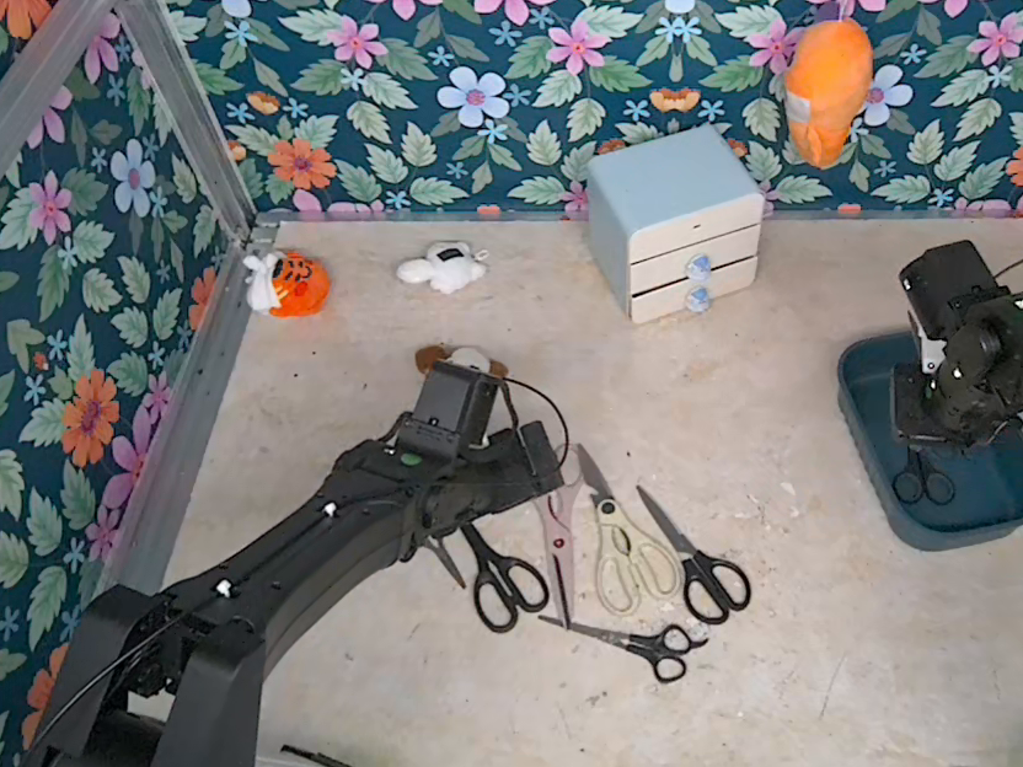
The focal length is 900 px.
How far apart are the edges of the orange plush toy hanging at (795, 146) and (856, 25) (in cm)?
15.0
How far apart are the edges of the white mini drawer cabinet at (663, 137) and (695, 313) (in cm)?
21.9
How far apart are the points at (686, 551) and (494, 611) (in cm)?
20.1
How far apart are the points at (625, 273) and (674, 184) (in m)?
0.119
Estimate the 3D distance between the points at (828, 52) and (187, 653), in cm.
81.5
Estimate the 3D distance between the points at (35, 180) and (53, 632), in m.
0.445
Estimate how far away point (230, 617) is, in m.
0.468
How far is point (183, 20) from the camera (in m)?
1.040
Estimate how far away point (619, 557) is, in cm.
91.7
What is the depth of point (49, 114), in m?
0.889
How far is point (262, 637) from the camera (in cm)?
46.9
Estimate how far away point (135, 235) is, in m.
1.044
